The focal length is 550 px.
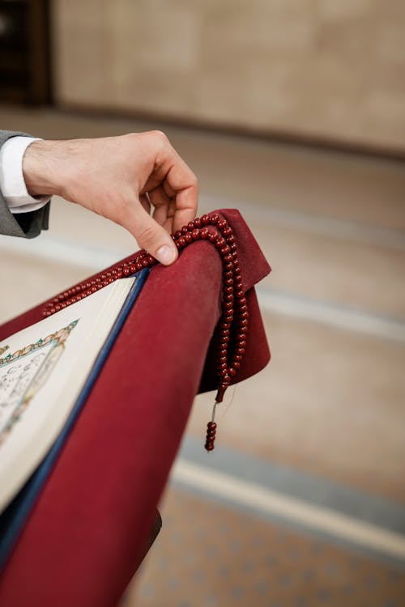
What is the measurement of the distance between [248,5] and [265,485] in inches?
133

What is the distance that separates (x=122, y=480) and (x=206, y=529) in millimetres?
922

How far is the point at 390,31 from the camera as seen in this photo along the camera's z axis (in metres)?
3.40

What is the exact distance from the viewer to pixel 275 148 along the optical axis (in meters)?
3.64

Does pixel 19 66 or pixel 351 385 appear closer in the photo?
pixel 351 385

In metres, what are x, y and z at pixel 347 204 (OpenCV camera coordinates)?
(0.73, -0.50, 2.78)

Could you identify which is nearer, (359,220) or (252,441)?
(252,441)

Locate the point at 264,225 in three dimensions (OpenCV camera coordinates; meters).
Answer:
(0.28, -0.35, 2.46)

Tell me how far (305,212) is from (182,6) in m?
2.04

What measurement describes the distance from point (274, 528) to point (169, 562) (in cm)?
23

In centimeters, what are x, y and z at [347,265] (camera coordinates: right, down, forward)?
(58, -15, 220)

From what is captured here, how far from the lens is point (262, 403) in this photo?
1.47 m

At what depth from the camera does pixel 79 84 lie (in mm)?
4172

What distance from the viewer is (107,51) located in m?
4.03

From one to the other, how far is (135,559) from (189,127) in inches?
155

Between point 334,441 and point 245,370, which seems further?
point 334,441

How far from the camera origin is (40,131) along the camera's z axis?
335 cm

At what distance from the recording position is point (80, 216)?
250 cm

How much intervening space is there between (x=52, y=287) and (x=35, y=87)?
2.84 meters

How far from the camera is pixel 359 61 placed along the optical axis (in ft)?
11.6

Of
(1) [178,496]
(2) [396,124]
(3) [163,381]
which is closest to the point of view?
(3) [163,381]

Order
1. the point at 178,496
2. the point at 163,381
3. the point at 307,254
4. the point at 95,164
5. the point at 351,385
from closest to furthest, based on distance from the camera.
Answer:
1. the point at 163,381
2. the point at 95,164
3. the point at 178,496
4. the point at 351,385
5. the point at 307,254

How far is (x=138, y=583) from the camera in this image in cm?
103
